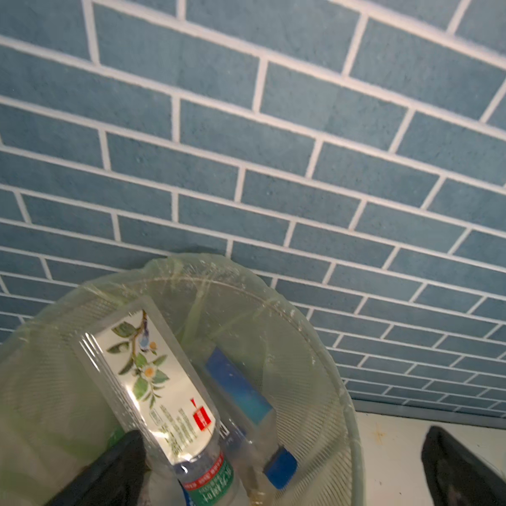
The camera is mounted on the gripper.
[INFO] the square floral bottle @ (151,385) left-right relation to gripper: Left.
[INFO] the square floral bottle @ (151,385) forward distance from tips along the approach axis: 102 millimeters.
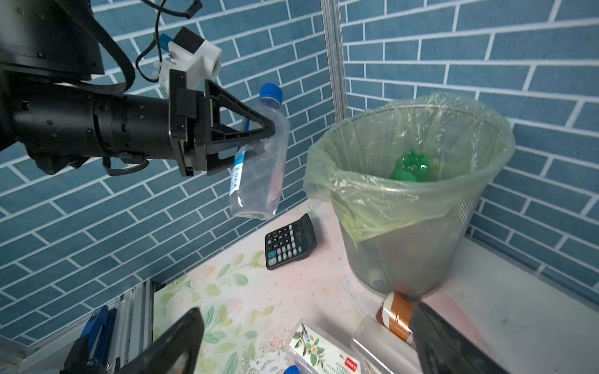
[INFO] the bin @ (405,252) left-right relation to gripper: Right.
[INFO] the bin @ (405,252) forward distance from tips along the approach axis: 191 millimeters.
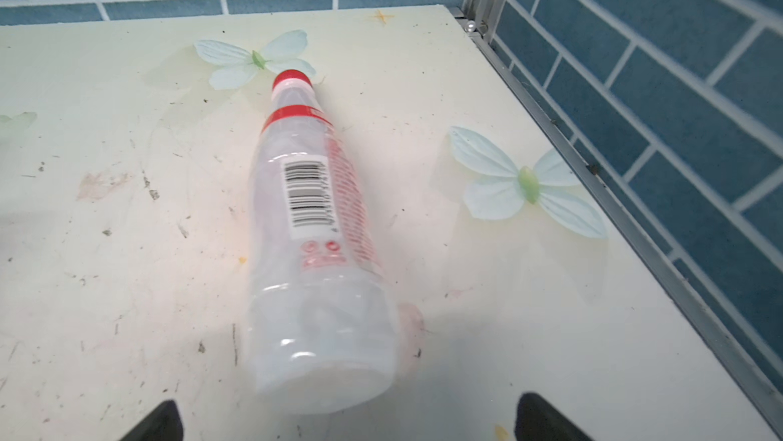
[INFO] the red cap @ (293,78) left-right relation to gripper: Left.
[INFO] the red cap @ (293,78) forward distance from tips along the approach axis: 188 millimeters.
